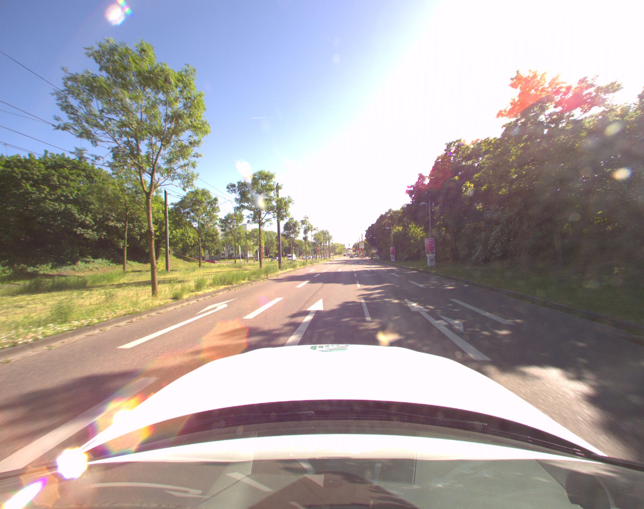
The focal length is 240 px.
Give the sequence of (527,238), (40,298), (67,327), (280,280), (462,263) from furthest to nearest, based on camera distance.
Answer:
(462,263)
(527,238)
(280,280)
(40,298)
(67,327)

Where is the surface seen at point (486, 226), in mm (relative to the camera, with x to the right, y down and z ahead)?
(13106, -2170, 19769)

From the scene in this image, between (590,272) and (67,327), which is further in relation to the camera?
(590,272)

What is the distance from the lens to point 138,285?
12.7 m

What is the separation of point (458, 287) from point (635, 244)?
737cm

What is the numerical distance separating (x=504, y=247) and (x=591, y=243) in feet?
18.6

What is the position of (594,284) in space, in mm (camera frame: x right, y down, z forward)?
(8888, 1018, 7997)

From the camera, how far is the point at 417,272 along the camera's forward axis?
20631 mm

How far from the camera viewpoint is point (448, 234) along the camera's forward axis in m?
30.7

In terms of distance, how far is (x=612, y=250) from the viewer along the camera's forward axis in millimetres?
10715

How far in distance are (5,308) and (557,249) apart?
833 inches

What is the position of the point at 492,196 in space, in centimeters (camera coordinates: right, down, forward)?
(873, -292, 1270)

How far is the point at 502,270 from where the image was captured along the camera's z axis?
14140mm

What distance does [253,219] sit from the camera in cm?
1973

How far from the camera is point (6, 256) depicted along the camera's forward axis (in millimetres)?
22842

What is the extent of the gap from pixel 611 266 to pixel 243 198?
19.1m

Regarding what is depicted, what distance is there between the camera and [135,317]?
6.06m

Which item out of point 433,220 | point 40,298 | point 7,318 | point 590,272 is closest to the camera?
point 7,318

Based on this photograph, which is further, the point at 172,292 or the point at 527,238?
the point at 527,238

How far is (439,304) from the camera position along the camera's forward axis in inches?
281

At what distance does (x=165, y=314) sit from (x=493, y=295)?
1061 cm

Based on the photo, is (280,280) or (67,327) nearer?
(67,327)

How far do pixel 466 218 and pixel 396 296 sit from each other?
629 inches
